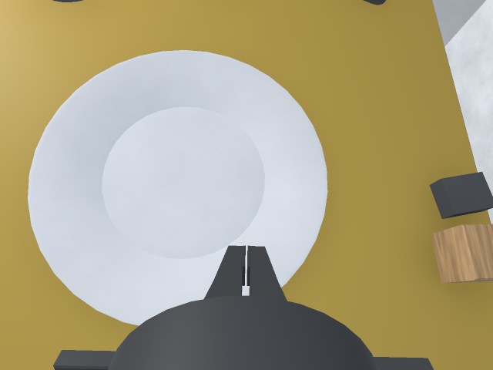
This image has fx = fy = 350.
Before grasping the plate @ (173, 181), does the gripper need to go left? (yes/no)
yes
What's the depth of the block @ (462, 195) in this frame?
291 mm
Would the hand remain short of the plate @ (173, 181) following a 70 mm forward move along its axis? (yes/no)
yes
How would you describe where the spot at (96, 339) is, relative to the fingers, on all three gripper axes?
left by 109 mm, down by 110 mm, forward by 43 mm
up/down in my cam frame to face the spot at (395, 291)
down
